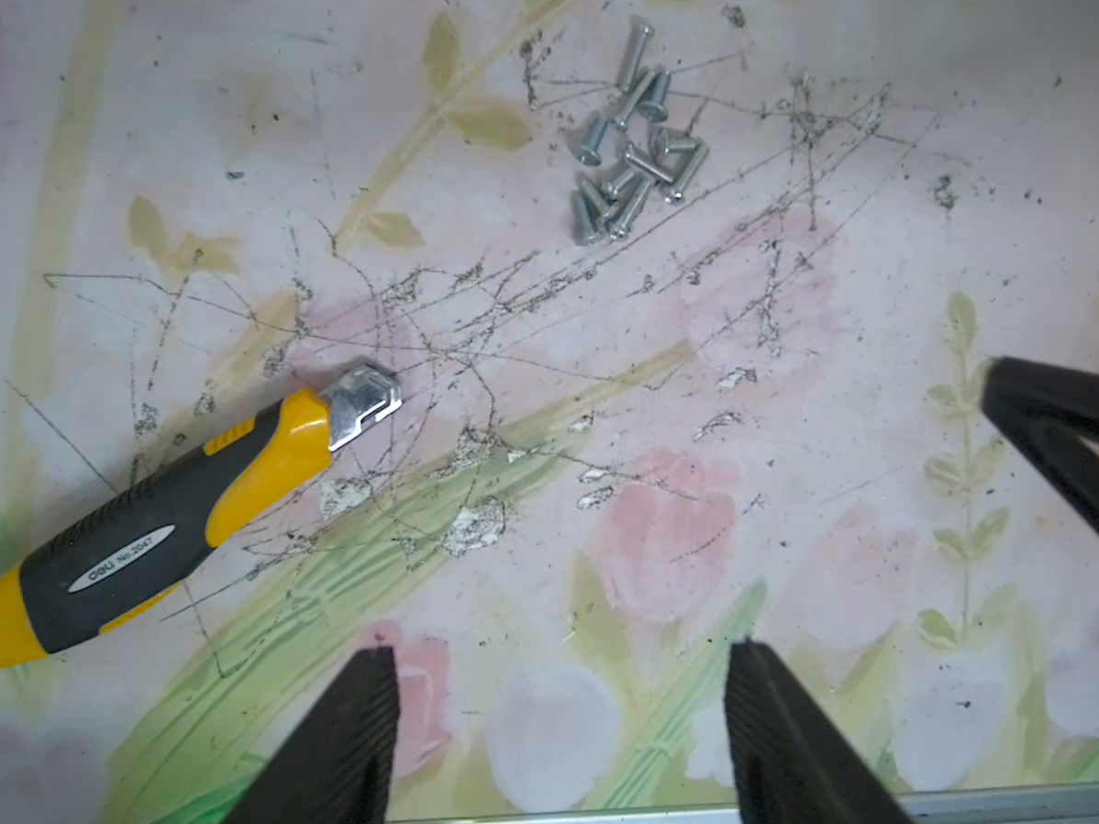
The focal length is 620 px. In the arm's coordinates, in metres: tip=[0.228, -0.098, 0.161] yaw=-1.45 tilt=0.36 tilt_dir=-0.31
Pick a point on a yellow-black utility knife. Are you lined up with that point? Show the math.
Yellow-black utility knife: at (170, 529)
Going straight down, the gripper lands at: (503, 417)
Offset right in the picture ≈ -0.113 m
Offset up in the picture ≈ -0.027 m
Picture right, in the arm's axes = (cos(yaw), sin(yaw)) = (cos(-1.45), sin(-1.45)) = (0.121, -0.993)
Picture up, in the arm's axes = (-sin(yaw), cos(yaw)) = (0.993, 0.121)
Move = offset right × picture right + offset up × picture up = -0.113 × (0.121, -0.993) + (-0.027) × (0.993, 0.121) = (-0.040, 0.109) m
New position = tip + move = (0.228, -0.098) + (-0.040, 0.109) = (0.188, 0.011) m
Length of the move = √((-0.040)² + 0.109²) = 0.116 m
Lined up (within 0.02 m)? 0.116 ≥ 0.02, so no
